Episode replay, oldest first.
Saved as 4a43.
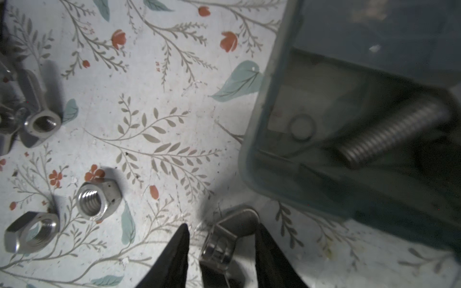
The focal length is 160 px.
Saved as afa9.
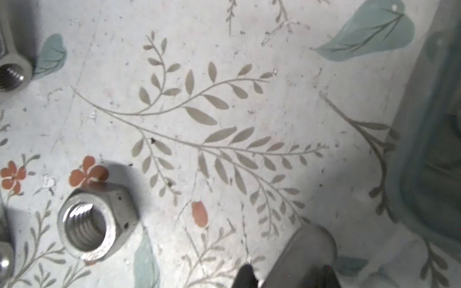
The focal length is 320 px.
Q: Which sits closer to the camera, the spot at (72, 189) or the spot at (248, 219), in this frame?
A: spot at (248, 219)
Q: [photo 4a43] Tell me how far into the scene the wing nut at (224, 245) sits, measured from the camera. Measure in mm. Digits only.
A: 90
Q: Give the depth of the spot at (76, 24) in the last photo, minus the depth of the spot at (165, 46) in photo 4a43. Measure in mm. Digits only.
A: 32
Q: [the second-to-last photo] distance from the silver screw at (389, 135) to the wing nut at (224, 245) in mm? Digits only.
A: 95
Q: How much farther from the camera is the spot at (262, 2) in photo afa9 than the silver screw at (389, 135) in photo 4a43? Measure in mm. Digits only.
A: 40
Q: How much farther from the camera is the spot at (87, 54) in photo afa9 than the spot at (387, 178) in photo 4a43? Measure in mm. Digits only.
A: 51
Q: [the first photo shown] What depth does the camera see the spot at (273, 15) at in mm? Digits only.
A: 95
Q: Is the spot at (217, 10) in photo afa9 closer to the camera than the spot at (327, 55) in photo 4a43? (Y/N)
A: N.
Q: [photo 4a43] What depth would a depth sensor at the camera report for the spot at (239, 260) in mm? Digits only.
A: 104
